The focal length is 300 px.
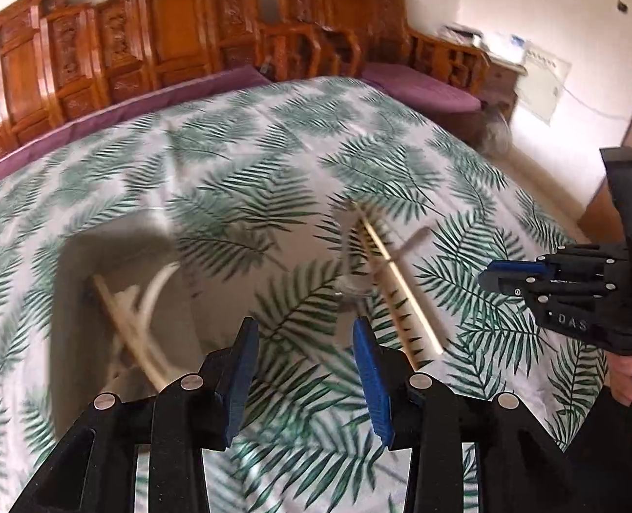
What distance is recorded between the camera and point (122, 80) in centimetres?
85.7

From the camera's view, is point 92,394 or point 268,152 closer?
point 92,394

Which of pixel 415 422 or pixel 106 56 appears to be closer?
pixel 415 422

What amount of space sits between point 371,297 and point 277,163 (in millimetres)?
231

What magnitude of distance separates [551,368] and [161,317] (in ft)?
1.223

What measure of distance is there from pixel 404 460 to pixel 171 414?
0.602 ft

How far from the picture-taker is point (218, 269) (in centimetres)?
27.3

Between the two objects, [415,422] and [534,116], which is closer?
[415,422]

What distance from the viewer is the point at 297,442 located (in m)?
0.181

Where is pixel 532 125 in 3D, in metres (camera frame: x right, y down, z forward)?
(1.279, -0.758, 1.298)

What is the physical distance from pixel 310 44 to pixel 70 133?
879 mm

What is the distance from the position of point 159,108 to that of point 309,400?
98.8cm

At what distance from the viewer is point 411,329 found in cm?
24.5

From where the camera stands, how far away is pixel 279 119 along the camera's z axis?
49.2 cm

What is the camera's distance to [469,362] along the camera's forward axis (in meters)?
0.224

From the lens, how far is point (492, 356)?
22.8 cm

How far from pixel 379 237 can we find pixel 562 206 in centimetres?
168.3

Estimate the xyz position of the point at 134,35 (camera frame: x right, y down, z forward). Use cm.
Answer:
(-70.3, -86.2, 77.2)

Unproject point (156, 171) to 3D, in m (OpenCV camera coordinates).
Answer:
(-0.228, -0.121, 0.375)

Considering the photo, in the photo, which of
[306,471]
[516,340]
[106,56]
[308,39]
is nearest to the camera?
[306,471]

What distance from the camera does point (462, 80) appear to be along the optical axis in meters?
1.093

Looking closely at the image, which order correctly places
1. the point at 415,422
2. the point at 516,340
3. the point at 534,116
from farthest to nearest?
the point at 534,116 → the point at 516,340 → the point at 415,422

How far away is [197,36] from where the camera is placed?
0.898 m
